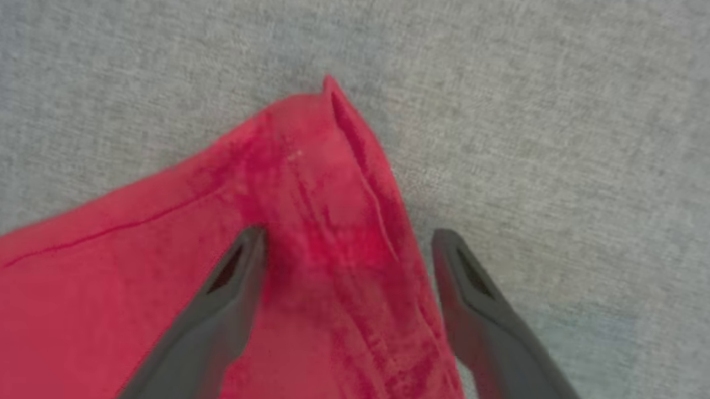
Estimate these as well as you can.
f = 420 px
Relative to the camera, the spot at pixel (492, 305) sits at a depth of 8 centimetres.
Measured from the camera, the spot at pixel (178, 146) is 11 centimetres away.
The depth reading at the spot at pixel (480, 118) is 11 centimetres.
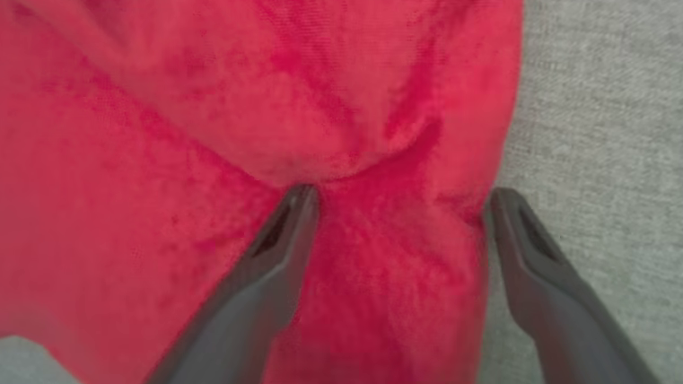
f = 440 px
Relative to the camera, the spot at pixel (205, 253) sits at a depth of 12 centimetres.
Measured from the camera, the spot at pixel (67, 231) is 13 centimetres away.
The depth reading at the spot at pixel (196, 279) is 13 centimetres.
